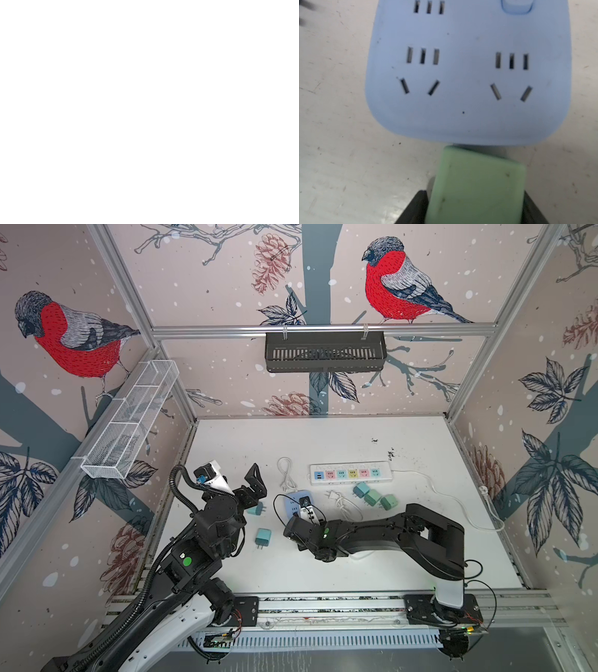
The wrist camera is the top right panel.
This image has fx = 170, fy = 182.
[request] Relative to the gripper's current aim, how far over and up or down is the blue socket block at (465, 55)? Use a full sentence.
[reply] Aiming the tool tip at the blue socket block at (465, 55) without moving forward requires 0.1 cm left and 6.8 cm up.
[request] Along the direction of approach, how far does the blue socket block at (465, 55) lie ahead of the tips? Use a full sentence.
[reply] The along-axis distance from the fingertips to the blue socket block at (465, 55) works out to 2.1 cm.
